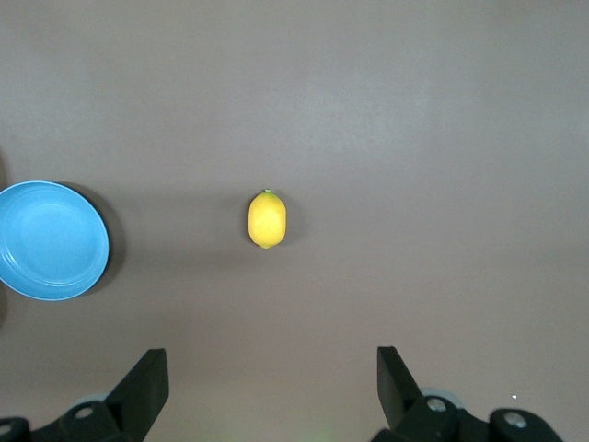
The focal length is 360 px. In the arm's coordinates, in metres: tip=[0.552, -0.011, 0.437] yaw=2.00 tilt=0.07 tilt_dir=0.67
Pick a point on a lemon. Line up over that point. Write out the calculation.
Lemon: pixel (267, 223)
Spot straight below the gripper: (282, 216)
Offset right in the image ≈ -0.024 m
Offset up in the image ≈ -0.009 m
Image right, in the arm's axes = (cos(yaw), sin(yaw)) = (cos(2.00), sin(2.00)) = (-0.416, 0.909)
Image up, in the arm's axes = (-sin(yaw), cos(yaw)) = (-0.909, -0.416)
Move = offset right × image right + offset up × image up = -0.024 × (-0.416, 0.909) + (-0.009) × (-0.909, -0.416) = (0.018, -0.018) m
Target = tip + move = (0.552, -0.011) + (0.018, -0.018) = (0.570, -0.029) m
Distance to move = √(0.018² + (-0.018)²) = 0.025 m
Lined up to begin with (within 0.02 m)? 0.025 ≥ 0.02, so no
